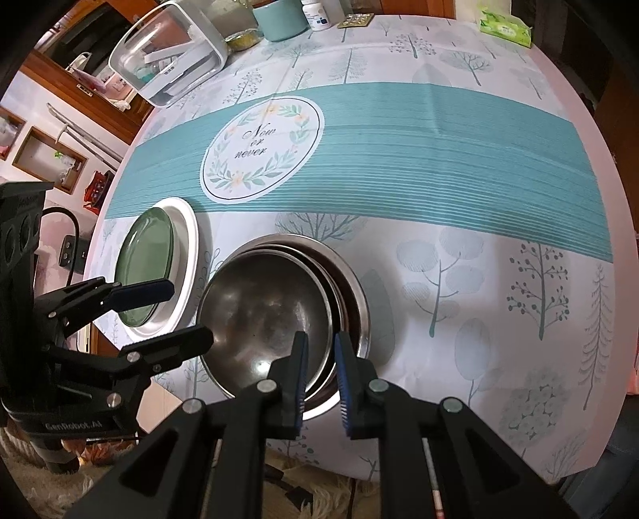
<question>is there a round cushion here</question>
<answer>No</answer>
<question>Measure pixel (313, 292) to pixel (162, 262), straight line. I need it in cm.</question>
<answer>Around 24.7 cm</answer>
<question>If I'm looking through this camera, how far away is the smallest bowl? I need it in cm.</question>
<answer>Around 17.2 cm</answer>
